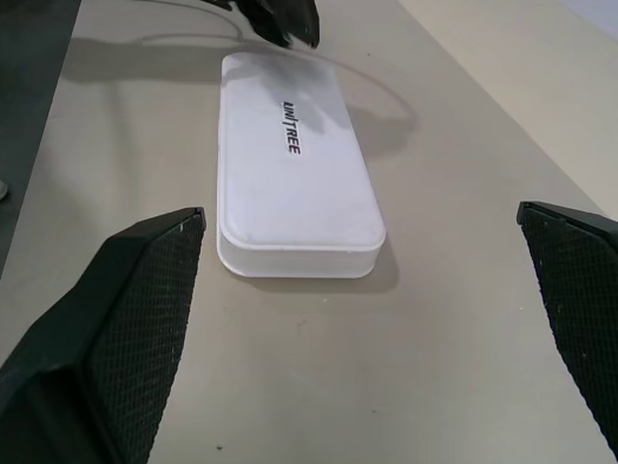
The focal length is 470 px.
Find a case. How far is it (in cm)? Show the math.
Position in the image: (297, 164)
Edges: (218, 165), (365, 165)
Size in the image = 365 - 218 = 147 px
Physical size: about 9.0 cm
Distance = focal length * physical size / size in the image = 470 * 9.0 / 147 = 28.8 cm
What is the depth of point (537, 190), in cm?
36.2
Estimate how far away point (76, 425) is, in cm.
5.7
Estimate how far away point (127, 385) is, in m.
0.07
